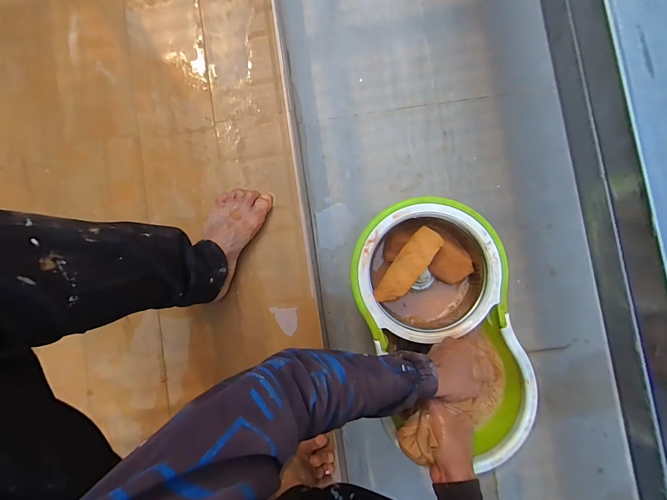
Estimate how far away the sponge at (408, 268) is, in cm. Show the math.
Endpoints: (432, 230), (379, 302)
Physical size ≈ 14.6 cm
Apparent size = √((432 - 379)² + (302 - 230)²) = 89 px
Focal length ≈ 330 px
Depth = focal length × physical size / apparent size = 330 × 14.6 / 89 = 54.1 cm
